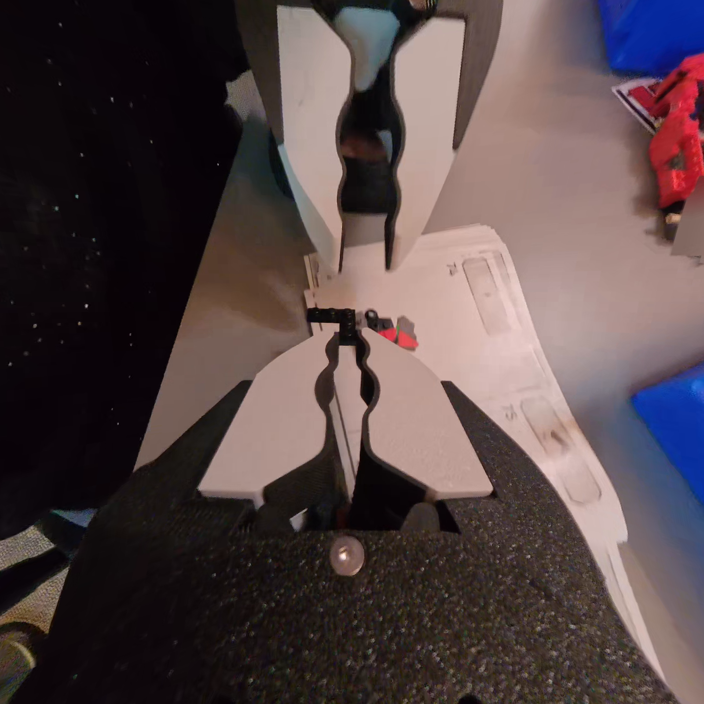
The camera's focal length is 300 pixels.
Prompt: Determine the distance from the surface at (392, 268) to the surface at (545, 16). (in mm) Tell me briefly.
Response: 335 mm

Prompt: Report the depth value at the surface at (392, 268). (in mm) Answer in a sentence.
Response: Its depth is about 148 mm.

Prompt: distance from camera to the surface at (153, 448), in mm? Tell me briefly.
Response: Roughly 164 mm.

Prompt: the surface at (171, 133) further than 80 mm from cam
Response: Yes.

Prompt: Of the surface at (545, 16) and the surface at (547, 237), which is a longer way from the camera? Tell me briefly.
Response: Looks like the surface at (545, 16).

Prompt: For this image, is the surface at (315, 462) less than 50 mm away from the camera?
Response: No.

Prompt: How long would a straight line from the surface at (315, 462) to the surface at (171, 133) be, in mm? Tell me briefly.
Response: Somewhere around 229 mm.

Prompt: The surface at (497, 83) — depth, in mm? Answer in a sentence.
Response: I'd say 248 mm.

